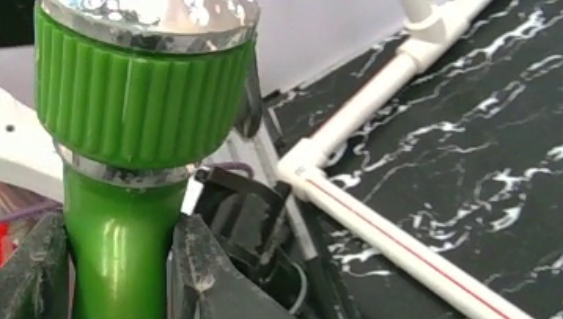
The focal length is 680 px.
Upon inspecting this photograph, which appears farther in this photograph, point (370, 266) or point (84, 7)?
point (370, 266)

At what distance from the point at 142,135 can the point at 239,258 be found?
1.270 ft

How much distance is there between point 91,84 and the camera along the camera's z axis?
10.6 cm

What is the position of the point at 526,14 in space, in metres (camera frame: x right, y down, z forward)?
(0.227, -0.138, 0.696)

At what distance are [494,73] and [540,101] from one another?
58 mm

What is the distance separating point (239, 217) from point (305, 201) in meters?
0.167

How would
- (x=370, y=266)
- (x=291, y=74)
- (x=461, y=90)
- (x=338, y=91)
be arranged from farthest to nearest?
(x=291, y=74) → (x=338, y=91) → (x=461, y=90) → (x=370, y=266)

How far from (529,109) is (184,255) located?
1.826 feet

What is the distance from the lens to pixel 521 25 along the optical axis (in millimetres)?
689

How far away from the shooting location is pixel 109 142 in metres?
0.111

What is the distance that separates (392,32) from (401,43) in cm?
3.9

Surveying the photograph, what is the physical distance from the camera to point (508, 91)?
0.644 m

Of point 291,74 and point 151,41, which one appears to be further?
point 291,74

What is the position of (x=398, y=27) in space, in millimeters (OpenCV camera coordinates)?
(124, -146, 784)

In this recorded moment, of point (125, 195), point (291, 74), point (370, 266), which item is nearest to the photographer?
point (125, 195)

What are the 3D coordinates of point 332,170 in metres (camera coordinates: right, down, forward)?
(0.046, 0.010, 0.681)

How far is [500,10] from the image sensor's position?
2.352ft

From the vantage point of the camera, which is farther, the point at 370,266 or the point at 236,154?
the point at 236,154

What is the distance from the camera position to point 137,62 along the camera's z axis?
0.340 feet

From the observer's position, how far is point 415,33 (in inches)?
27.03

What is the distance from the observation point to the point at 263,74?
2.766 feet

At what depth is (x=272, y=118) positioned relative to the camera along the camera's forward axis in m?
0.774
